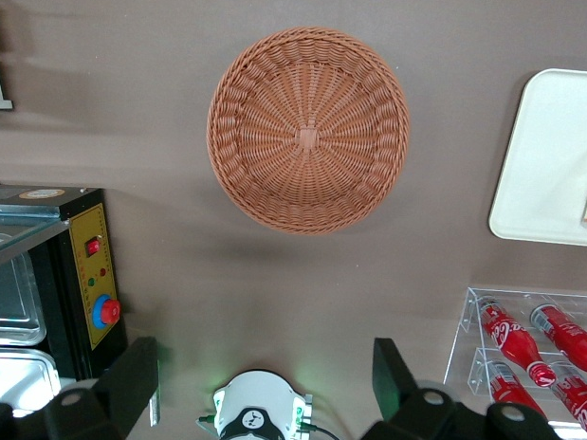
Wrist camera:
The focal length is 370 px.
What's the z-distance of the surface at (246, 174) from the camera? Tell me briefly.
59.2 cm, roughly.
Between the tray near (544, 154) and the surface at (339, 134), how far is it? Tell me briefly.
roughly 32.7 cm
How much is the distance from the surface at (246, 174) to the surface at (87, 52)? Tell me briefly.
Straight line: 30.2 cm.
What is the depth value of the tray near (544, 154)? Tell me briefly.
About 57.6 cm.
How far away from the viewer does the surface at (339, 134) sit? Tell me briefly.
I'd estimate 57.5 cm.
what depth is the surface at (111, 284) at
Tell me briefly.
Roughly 65.4 cm.
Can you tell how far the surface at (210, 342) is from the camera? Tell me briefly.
I'd estimate 72.1 cm.
